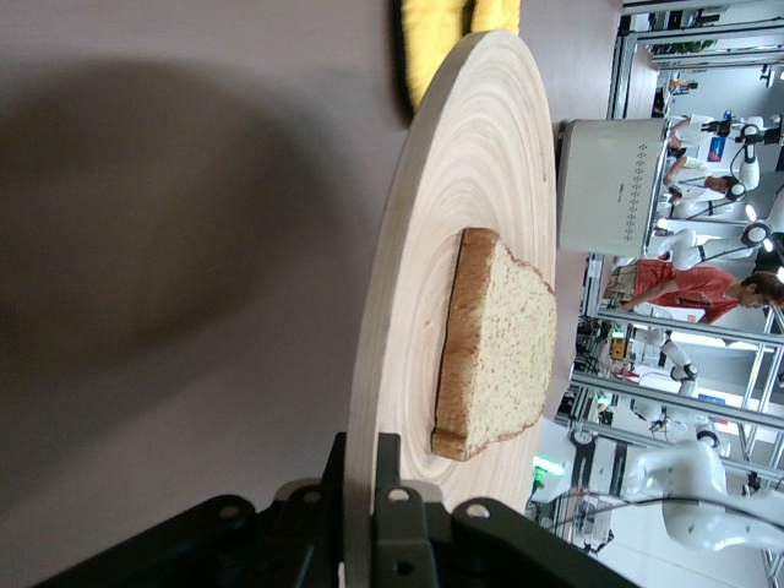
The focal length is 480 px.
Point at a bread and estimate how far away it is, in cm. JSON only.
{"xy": [496, 360], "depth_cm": 25.9}
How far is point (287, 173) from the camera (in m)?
0.263
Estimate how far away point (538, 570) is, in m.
0.091
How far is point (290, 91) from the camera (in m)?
0.255
